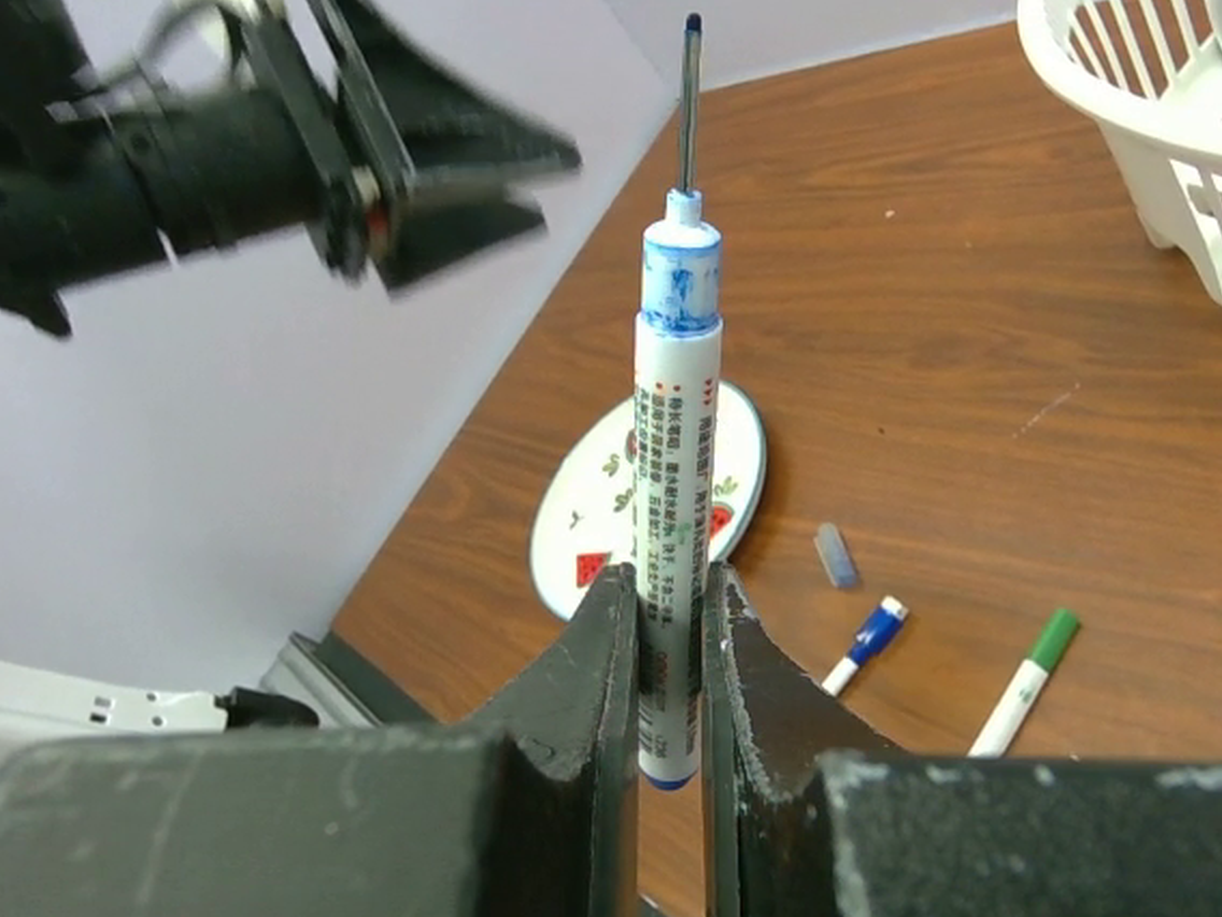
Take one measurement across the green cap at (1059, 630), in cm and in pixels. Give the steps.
Real size ≈ 2.9 cm
Endpoints: (1040, 664), (1071, 612)
Apparent size = sqrt((1071 - 1040)^2 + (664 - 612)^2) = 61 px
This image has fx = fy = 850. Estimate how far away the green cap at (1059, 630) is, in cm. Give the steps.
Distance from the camera = focal length * real size / apparent size = 850 * 2.9 / 61 = 40.4 cm
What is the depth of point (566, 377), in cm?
79.6
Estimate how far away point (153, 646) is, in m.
0.750
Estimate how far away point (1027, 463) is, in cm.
46.1
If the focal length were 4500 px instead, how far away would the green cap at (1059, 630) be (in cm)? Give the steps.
Distance from the camera = focal length * real size / apparent size = 4500 * 2.9 / 61 = 213.9 cm
